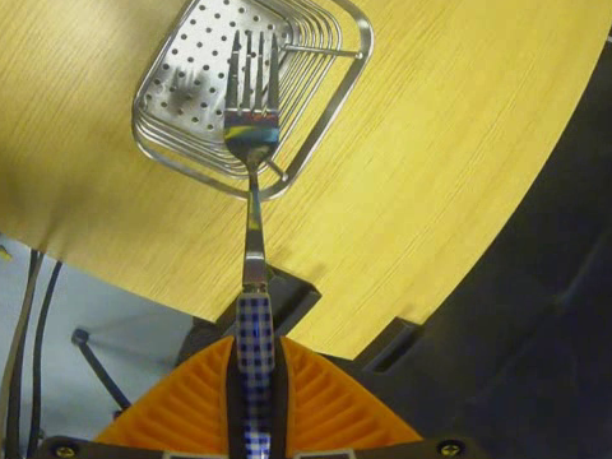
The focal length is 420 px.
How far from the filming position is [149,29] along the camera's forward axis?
211 mm

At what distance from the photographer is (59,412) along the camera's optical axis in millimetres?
1262

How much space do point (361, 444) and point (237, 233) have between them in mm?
240

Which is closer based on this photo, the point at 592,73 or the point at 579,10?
the point at 579,10

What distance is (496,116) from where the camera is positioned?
342mm

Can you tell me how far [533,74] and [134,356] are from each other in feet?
4.40

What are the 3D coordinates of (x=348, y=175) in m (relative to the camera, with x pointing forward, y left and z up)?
(0.316, -0.033, 0.047)

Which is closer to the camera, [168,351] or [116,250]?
[116,250]

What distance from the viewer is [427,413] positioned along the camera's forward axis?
0.47 metres

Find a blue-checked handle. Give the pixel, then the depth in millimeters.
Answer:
(255, 335), 131 millimeters

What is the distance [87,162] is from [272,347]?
0.634ft

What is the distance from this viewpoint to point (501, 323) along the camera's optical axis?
1.416ft

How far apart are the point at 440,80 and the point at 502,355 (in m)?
0.34

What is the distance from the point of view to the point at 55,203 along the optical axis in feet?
0.81

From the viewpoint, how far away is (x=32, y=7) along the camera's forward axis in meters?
0.17

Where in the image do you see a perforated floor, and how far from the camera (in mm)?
[208, 58], 231 mm

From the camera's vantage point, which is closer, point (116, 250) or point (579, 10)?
point (116, 250)

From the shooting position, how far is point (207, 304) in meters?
0.34

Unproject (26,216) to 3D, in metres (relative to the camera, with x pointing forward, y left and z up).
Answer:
(0.242, 0.191, 0.005)
